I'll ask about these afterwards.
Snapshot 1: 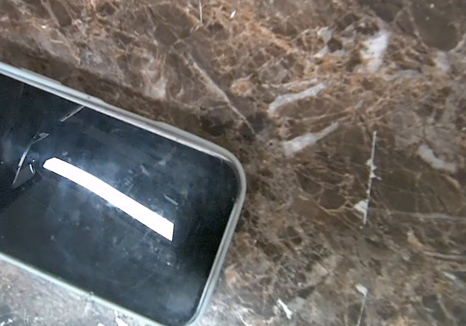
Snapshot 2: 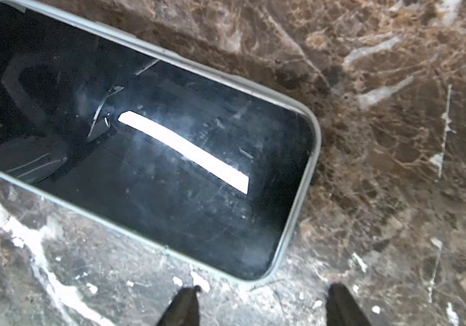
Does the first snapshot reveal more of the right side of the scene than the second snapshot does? Yes
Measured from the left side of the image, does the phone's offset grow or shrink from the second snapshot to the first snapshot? Shrink
